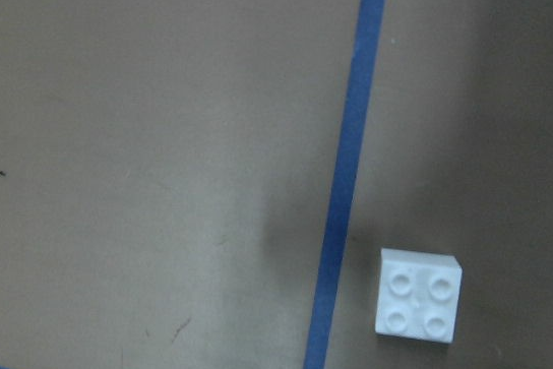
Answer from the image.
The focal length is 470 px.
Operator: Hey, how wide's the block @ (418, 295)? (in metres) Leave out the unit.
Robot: 0.032
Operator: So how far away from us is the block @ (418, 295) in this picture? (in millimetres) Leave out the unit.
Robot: 196
